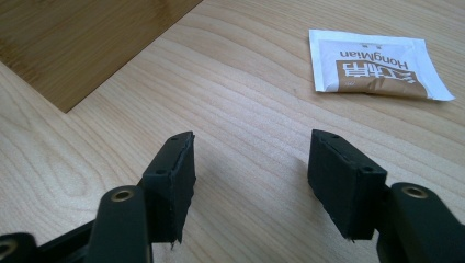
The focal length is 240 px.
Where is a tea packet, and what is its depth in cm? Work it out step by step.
Pixel: (369, 64)
Edge pixels: (313, 60), (434, 69)
Size in pixels = √((434 - 313)² + (69 - 60)²) = 121 px
Actual size ≈ 6.7 cm
Distance = focal length · actual size / size in pixels = 240 · 6.7 / 121 = 13.3 cm
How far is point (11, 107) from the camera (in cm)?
13.4
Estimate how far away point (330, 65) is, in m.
0.129
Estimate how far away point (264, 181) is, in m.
0.108
